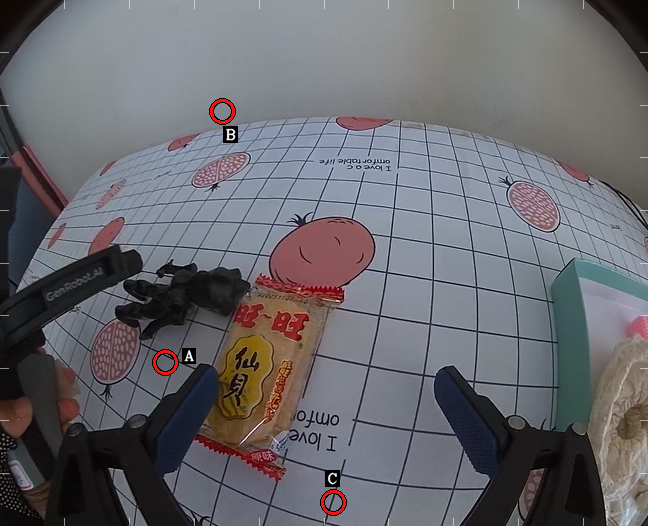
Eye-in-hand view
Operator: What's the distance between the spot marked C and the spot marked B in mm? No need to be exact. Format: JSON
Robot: {"result_mm": 523}
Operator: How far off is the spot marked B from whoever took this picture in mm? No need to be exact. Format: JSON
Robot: {"result_mm": 384}
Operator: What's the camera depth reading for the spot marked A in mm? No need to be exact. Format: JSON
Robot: {"result_mm": 140}
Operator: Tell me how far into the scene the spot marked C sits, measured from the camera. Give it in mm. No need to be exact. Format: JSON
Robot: {"result_mm": 84}
